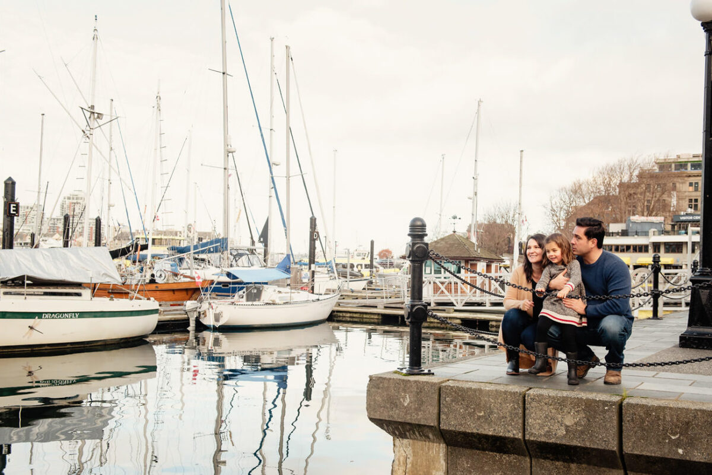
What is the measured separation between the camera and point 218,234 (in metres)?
53.4

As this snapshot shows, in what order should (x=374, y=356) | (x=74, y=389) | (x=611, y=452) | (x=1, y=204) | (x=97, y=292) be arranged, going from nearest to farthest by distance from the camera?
(x=611, y=452) < (x=74, y=389) < (x=374, y=356) < (x=97, y=292) < (x=1, y=204)

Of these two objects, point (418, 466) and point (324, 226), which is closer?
point (418, 466)

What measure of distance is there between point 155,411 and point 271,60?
31273 millimetres

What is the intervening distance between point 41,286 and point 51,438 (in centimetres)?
1301

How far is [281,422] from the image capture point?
10.9 metres

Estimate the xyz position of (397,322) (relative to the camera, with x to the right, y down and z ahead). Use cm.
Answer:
(202, 413, 3061)

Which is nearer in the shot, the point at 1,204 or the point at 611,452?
the point at 611,452

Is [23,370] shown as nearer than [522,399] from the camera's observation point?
No

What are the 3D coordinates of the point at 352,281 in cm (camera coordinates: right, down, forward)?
(-30, 404, 5747)

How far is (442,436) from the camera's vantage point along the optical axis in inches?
201

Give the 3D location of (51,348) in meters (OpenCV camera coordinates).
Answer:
(-9.46, 3.44, 19.66)

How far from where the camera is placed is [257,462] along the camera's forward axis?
28.3ft

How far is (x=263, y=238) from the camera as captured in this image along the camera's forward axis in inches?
1599

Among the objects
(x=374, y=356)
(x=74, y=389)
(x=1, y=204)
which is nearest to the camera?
(x=74, y=389)

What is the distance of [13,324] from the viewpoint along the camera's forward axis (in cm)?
1872

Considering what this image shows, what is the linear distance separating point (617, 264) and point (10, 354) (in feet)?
60.7

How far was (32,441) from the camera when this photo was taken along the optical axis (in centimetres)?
953

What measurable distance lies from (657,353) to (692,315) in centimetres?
87

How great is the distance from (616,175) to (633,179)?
10.0 ft

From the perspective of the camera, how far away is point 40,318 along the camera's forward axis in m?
19.1

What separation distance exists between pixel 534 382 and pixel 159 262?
31694 mm

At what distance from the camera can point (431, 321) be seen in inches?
1136
